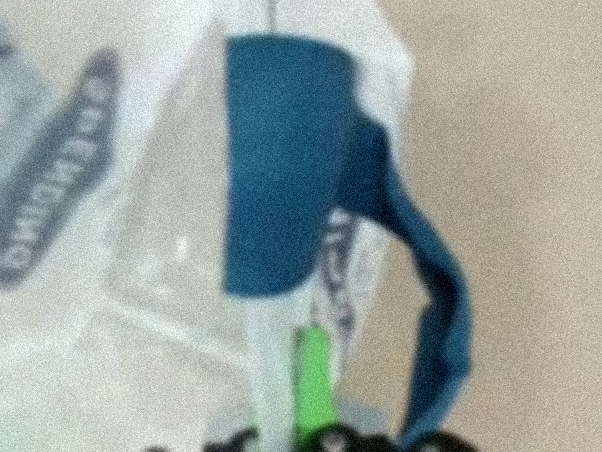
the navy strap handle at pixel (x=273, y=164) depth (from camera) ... 10.6 cm.
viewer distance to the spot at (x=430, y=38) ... 36.0 cm.
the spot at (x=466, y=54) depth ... 35.5 cm.
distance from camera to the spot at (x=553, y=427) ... 35.9 cm.
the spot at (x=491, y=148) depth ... 35.6 cm.
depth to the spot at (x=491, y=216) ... 36.0 cm.
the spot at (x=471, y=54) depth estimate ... 35.4 cm.
